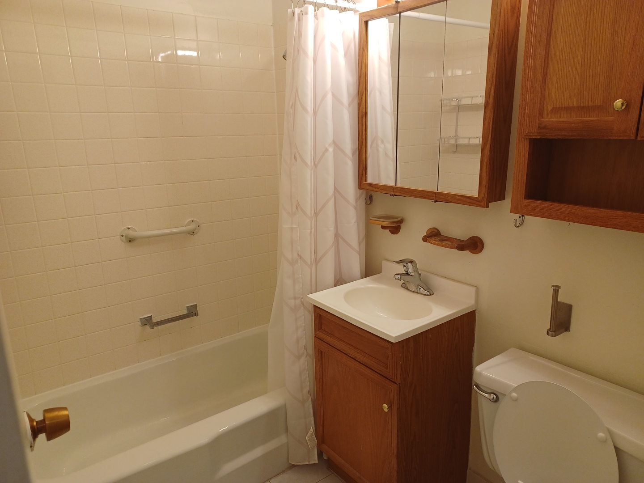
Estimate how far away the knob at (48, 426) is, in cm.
81.0
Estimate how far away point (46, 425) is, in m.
0.779
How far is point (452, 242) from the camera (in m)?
1.716
